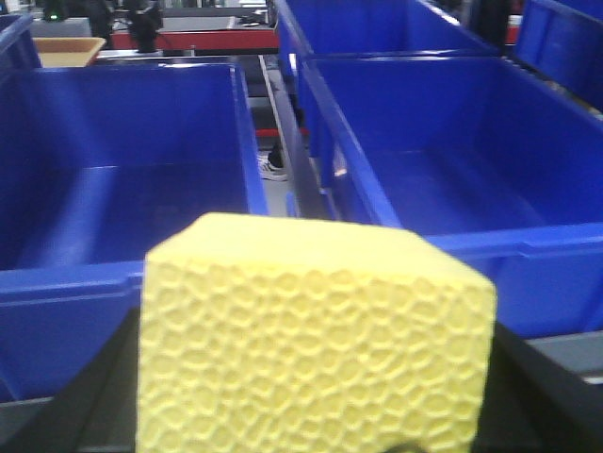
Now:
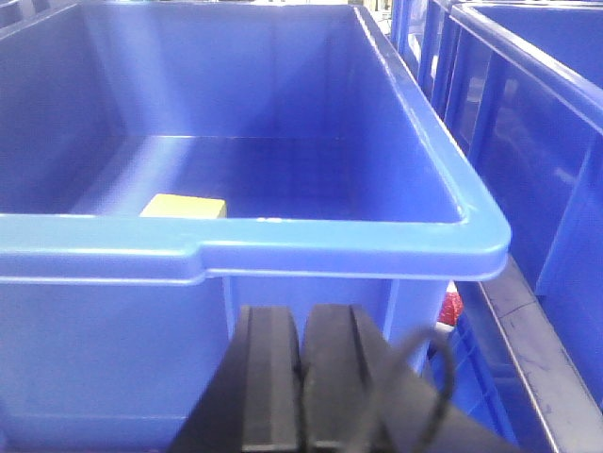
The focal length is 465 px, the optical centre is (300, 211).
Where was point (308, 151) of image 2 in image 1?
[209, 172]
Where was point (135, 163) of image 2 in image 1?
[71, 195]
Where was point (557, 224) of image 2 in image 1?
hidden
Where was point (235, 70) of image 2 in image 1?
[144, 116]
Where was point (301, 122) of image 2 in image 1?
[202, 150]
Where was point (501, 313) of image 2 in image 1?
hidden
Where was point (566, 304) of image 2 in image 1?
hidden
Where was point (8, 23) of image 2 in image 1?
out of view
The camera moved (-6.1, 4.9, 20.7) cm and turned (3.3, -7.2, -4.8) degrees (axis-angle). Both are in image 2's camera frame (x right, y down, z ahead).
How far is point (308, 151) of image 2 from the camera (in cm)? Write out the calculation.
In image 1: (209, 172)
Lens distortion: small
With the camera's turn undone = (209, 172) rotated by (-3.3, 7.2, 4.8) degrees = (271, 194)
Parallax in y = 194 - 151 = 43 px
Pixels from centre = 194 - 211 = -17 px
Depth = (focal length × move down - pixels from centre × move ahead) / parallax = (465 × 4.9 - (-17) × 20.7) / 43 = (2278.5 - (-351.9)) / 43 = 2630.4 / 43 = 61.2 cm
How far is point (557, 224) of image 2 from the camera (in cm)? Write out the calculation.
In image 1: hidden, so can't triangulate
Depth ≈ 34.3 cm
